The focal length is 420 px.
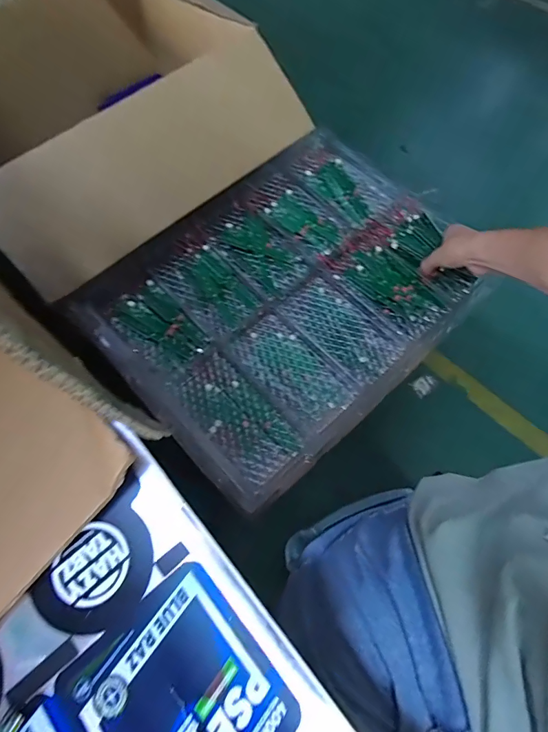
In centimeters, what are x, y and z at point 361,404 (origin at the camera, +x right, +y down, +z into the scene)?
(12.6, 5.6, 60.4)

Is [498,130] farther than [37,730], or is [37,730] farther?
[498,130]

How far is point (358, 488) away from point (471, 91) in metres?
1.564

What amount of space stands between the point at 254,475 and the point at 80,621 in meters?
0.326

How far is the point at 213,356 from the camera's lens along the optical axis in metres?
0.620

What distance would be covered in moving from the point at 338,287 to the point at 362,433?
2.075 feet

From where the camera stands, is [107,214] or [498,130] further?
[498,130]

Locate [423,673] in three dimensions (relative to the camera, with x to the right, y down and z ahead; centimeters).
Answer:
(12.5, 25.6, 35.0)

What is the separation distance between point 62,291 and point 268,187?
0.388m

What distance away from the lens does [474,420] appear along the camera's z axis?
45.34 inches

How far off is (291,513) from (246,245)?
0.709 metres

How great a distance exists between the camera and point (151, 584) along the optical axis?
0.237 metres

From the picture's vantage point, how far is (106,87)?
101.6 cm

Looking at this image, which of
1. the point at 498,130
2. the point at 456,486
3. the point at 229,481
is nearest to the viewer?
the point at 456,486

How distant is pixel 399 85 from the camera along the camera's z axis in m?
1.714

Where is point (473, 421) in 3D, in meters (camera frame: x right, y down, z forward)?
(0.548, 0.152, 1.152)

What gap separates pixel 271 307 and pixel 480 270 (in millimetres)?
299

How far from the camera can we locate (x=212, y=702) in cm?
21.5

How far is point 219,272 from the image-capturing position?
0.673m

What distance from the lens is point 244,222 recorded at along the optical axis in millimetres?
715

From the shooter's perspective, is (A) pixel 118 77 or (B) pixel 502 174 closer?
(A) pixel 118 77

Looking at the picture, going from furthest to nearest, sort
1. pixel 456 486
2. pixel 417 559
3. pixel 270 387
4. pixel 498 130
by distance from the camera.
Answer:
1. pixel 498 130
2. pixel 270 387
3. pixel 456 486
4. pixel 417 559

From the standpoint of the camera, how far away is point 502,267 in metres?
0.503
